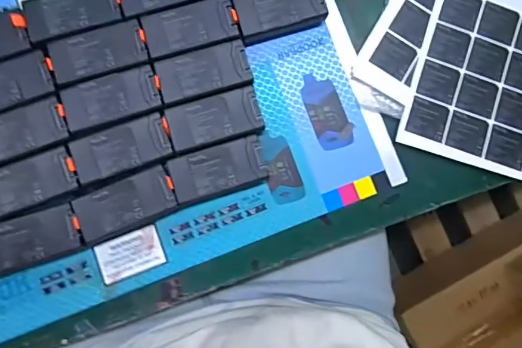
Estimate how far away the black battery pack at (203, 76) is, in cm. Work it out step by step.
Edge pixels: (159, 84), (247, 60)
True size ≈ 8.9 cm
Size in the image = √((247 - 159)² + (84 - 60)²) = 91 px
Focal length ≈ 430 px
Distance = focal length · true size / size in the image = 430 · 8.9 / 91 = 42.1 cm
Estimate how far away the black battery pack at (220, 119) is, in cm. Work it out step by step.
Edge pixels: (170, 132), (259, 107)
True size ≈ 8.9 cm
Size in the image = √((259 - 170)² + (132 - 107)²) = 92 px
Distance = focal length · true size / size in the image = 430 · 8.9 / 92 = 41.6 cm
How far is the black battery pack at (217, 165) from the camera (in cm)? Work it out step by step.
Edge pixels: (172, 184), (262, 157)
True size ≈ 9.0 cm
Size in the image = √((262 - 172)² + (184 - 157)²) = 94 px
Distance = focal length · true size / size in the image = 430 · 9.0 / 94 = 41.2 cm
